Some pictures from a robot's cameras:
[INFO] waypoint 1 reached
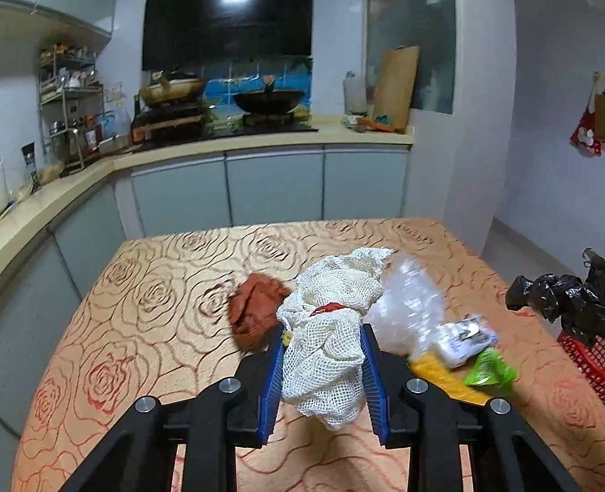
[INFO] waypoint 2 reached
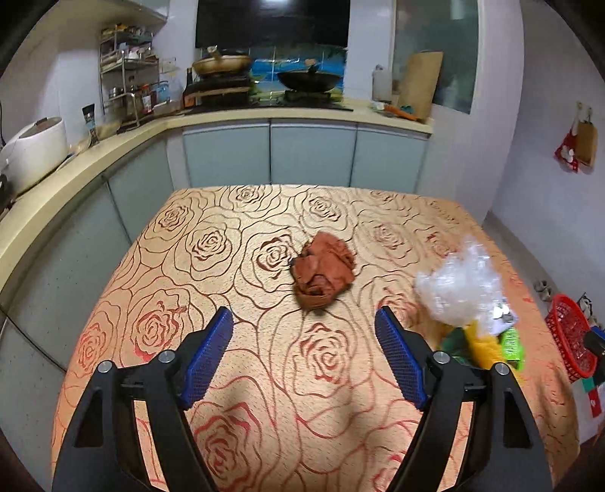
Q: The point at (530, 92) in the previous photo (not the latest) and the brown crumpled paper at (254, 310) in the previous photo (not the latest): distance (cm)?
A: roughly 249.6 cm
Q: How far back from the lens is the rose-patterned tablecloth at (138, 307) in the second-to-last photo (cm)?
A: roughly 32.1 cm
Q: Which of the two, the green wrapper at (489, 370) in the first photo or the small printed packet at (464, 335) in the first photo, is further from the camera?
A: the small printed packet
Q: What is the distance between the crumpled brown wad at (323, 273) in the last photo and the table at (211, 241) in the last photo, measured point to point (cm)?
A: roughly 17.7 cm
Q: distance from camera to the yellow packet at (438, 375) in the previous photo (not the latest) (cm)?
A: roughly 16.3 cm
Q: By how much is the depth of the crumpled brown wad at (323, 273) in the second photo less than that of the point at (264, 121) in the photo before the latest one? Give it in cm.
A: 94.2 cm
